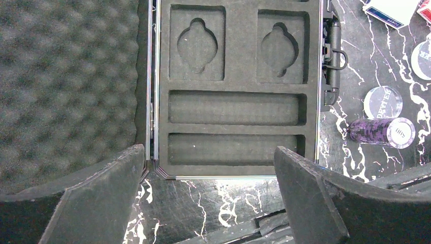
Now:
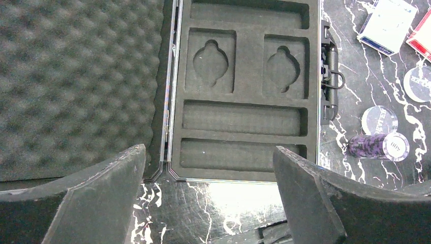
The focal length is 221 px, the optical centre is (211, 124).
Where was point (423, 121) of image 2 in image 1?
[429, 101]
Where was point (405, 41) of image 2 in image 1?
[416, 11]
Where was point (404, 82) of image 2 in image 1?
[412, 58]
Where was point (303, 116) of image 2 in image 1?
[302, 102]
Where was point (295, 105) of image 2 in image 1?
[292, 91]
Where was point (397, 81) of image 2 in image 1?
[404, 57]
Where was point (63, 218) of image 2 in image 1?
on the gripper
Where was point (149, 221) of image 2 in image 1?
[141, 218]
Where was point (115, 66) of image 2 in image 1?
[84, 56]
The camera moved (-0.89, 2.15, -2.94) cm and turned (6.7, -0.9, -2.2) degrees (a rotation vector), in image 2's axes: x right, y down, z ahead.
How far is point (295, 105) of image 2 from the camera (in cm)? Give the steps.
In image 1: (292, 91)
Lens distortion: small
Corrected for the turn = (292, 91) rotated by (-6.7, 0.9, 2.2) degrees = (296, 120)
Shift in y = 120 - 105 = 15 px
Pixels from centre = 120 - 124 = -4 px
Depth = (focal length * move down - pixels from centre * move ahead) / shift = (221 * 2.15 - (-4) * (-2.94)) / 15 = (475.15 - 11.76) / 15 = 463.39 / 15 = 30.9 cm
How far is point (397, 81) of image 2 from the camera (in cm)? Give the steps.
In image 1: (404, 57)
Lens distortion: small
Corrected for the turn = (404, 57) rotated by (-6.7, 0.9, 2.2) degrees = (407, 91)
Shift in x = 407 - 397 = 10 px
Pixels from centre = 407 - 211 = 196 px
Depth = (focal length * move right - pixels from centre * move ahead) / shift = (221 * (-0.89) - 196 * (-2.94)) / 10 = (-196.69 - (-576.24)) / 10 = 379.55 / 10 = 38.0 cm
